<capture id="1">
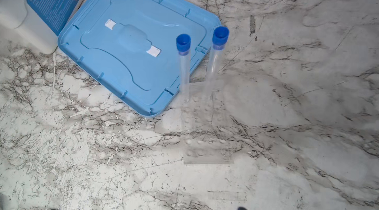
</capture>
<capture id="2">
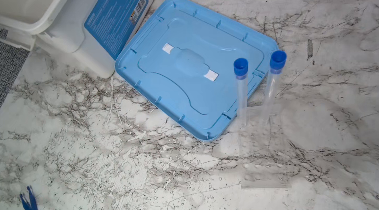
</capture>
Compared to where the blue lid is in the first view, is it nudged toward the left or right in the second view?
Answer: Right
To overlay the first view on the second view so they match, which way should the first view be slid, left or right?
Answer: Right
